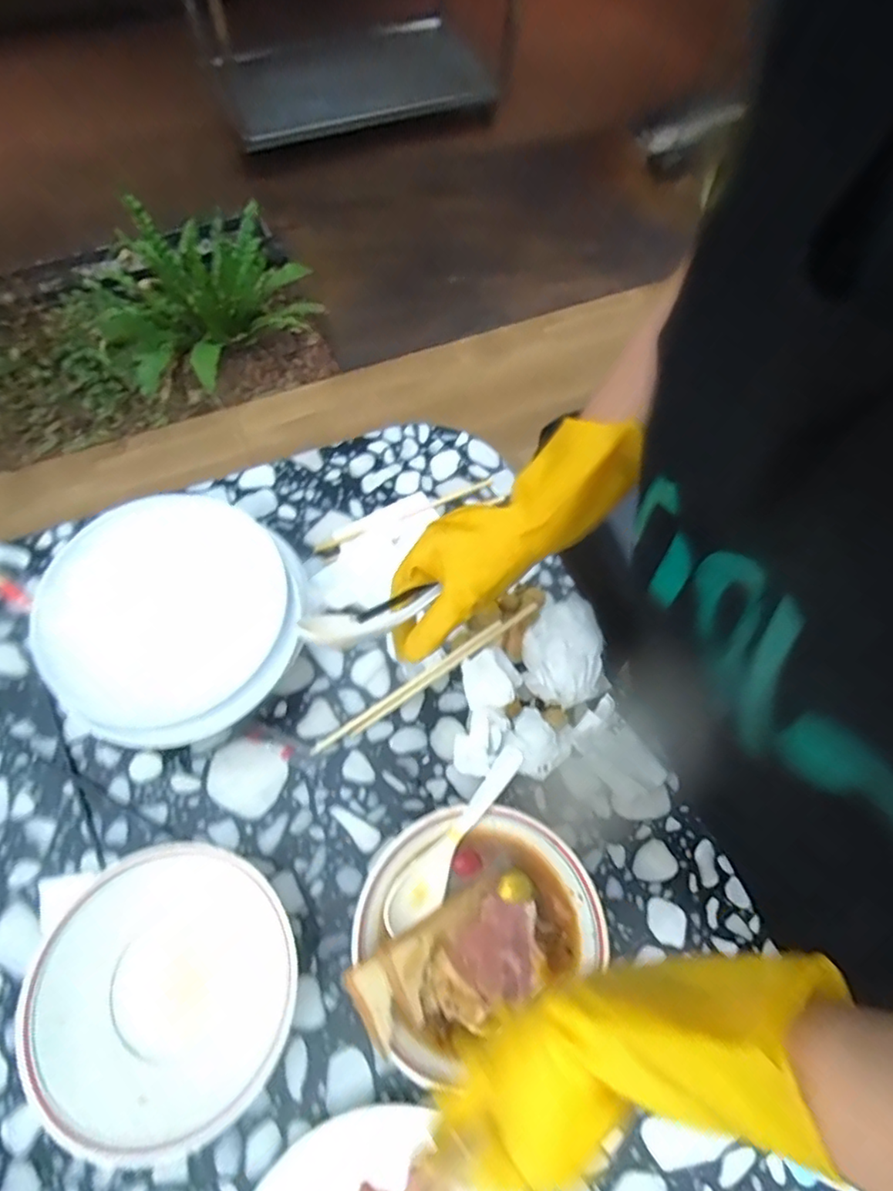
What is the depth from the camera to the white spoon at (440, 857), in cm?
49.3
